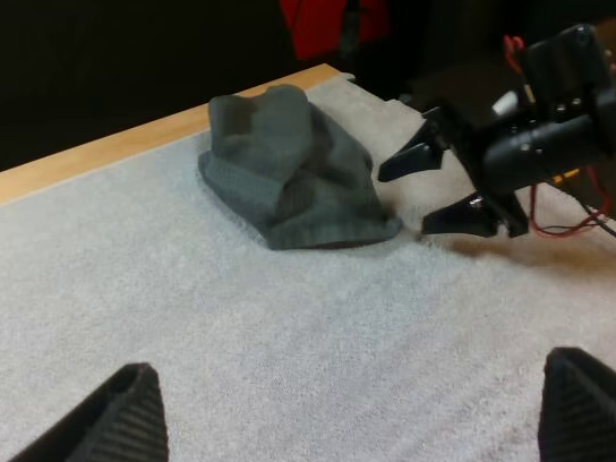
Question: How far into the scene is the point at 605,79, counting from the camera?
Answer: Approximately 0.512 m.

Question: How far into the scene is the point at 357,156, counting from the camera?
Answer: Looks like 0.718 m.

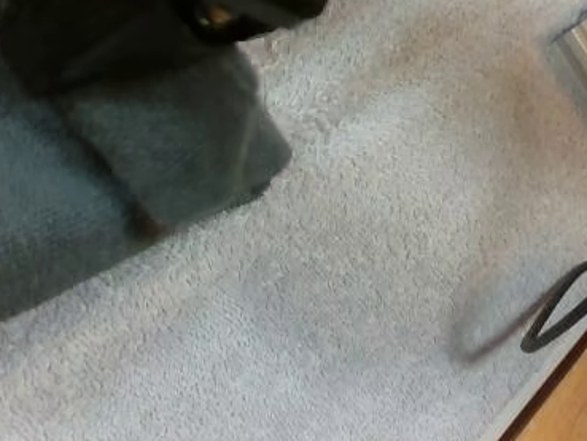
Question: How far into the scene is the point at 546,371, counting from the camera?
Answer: Approximately 0.431 m.

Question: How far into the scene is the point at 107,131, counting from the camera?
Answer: Looks like 0.331 m.

